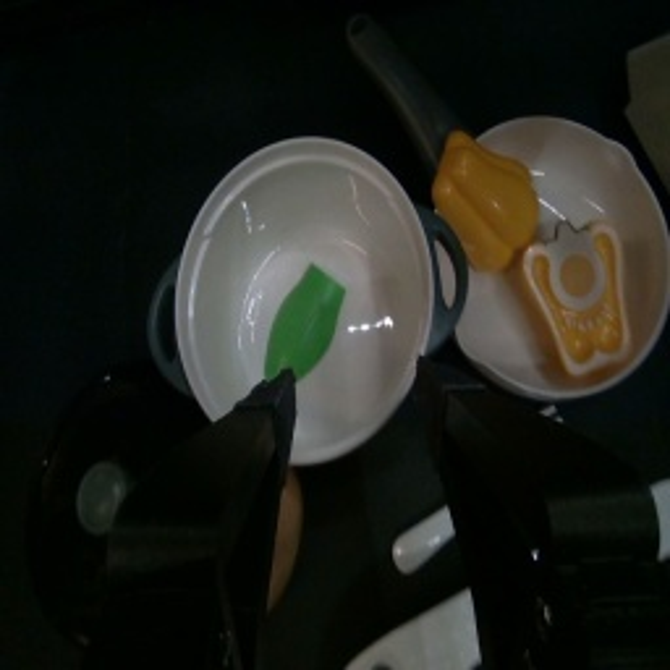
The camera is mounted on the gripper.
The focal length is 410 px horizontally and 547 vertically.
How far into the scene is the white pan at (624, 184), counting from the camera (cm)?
The white pan at (624, 184) is at a depth of 27.4 centimeters.
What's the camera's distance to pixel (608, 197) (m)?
From where the picture was taken, pixel (608, 197) is about 0.279 meters away.
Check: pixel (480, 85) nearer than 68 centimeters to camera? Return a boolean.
True
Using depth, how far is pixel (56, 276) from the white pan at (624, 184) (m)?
Going straight from pixel (56, 276) to the white pan at (624, 184) covers 0.420 meters.
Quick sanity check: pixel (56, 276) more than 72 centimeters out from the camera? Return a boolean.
False
